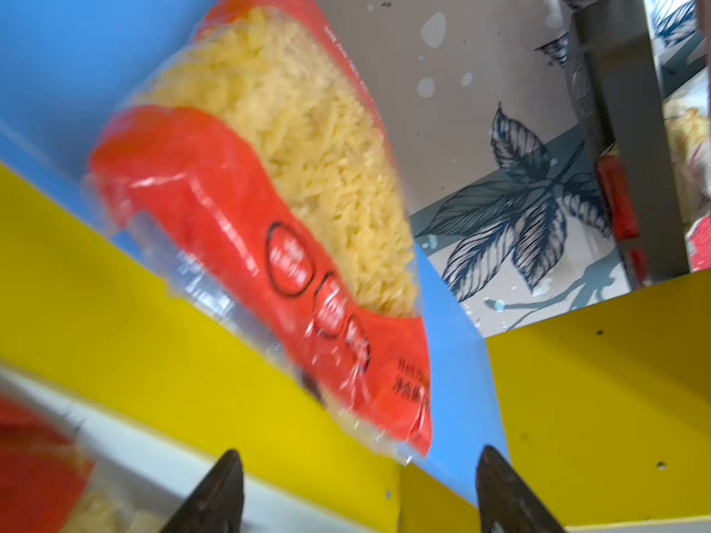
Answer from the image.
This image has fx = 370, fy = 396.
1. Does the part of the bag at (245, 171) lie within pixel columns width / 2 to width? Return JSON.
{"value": "no"}
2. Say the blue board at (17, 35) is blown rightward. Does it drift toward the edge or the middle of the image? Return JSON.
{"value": "the middle"}
